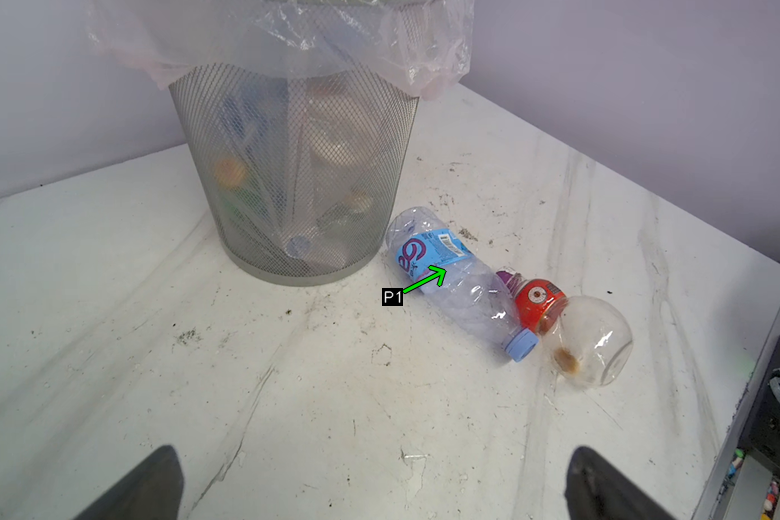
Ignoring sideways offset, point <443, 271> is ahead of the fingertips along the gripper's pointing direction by 287 mm.
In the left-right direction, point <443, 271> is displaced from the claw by 74 mm right.
